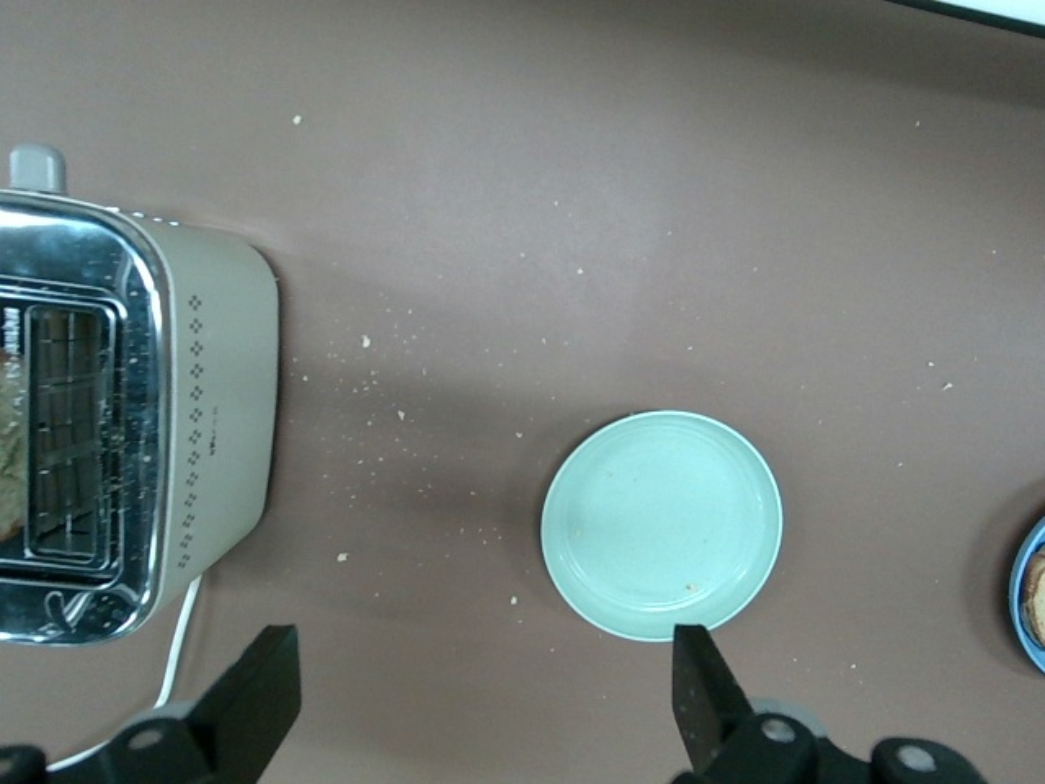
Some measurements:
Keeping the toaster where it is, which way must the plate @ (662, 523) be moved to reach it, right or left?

left

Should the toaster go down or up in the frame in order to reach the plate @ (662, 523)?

down

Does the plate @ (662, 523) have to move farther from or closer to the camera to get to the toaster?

closer

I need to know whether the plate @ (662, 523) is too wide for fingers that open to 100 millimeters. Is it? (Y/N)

Y

